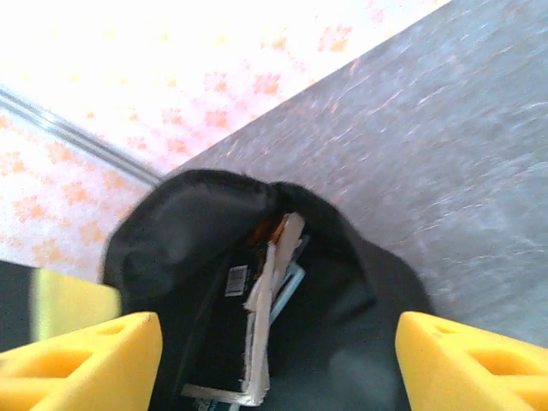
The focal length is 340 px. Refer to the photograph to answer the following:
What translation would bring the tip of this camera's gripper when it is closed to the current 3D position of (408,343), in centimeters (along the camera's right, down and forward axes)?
(3.4, 0.2, -0.7)

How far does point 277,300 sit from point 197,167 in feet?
1.544

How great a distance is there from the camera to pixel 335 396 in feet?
0.954

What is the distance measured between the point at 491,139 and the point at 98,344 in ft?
1.189

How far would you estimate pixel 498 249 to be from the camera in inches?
10.85

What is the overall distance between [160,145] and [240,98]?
0.254 metres

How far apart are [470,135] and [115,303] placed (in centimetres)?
34.6

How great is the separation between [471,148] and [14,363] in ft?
1.216

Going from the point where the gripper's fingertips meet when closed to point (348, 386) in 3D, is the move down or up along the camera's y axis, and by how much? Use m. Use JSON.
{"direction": "down", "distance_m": 0.124}

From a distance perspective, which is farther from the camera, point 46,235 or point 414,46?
point 46,235

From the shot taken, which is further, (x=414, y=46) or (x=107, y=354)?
(x=414, y=46)

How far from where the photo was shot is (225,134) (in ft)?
2.364

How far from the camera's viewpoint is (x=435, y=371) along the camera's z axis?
7.3 centimetres

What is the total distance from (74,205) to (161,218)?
62.9 cm

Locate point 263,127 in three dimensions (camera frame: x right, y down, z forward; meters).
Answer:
(-0.026, -0.140, 0.621)

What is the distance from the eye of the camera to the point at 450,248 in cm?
30.2

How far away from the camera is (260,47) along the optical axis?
21.37 inches

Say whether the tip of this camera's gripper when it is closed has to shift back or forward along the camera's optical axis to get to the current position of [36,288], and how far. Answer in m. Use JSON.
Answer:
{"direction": "forward", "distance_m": 0.044}

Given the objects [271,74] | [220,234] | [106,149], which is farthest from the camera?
[106,149]

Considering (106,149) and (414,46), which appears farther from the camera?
(106,149)

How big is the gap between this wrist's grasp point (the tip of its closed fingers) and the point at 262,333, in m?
0.211

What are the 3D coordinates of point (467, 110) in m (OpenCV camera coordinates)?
(0.202, -0.098, 0.352)

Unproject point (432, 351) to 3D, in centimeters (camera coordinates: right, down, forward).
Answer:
(3.5, 3.3, 7.4)

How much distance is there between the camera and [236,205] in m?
0.242

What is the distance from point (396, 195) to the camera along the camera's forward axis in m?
0.366

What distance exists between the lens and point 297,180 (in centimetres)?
48.9

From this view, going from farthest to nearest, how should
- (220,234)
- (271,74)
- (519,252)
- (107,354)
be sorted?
(271,74) → (519,252) → (220,234) → (107,354)
